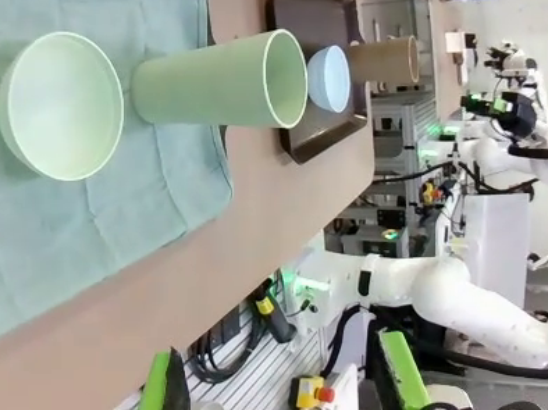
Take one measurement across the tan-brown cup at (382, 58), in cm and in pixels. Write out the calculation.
True size ≈ 7.5 cm
Opposite edges: (380, 42), (387, 82)
Size in pixels = √((387 − 380)² + (82 − 42)²) = 41 px
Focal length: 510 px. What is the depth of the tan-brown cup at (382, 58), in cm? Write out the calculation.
Distance from the camera = focal length × true size ÷ size in pixels = 510 × 7.5 ÷ 41 = 93.3 cm
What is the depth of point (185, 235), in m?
0.59
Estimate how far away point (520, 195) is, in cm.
254.7
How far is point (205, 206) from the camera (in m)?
0.58
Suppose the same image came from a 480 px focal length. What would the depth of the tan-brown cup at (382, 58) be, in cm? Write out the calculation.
Distance from the camera = focal length × true size ÷ size in pixels = 480 × 7.5 ÷ 41 = 87.8 cm
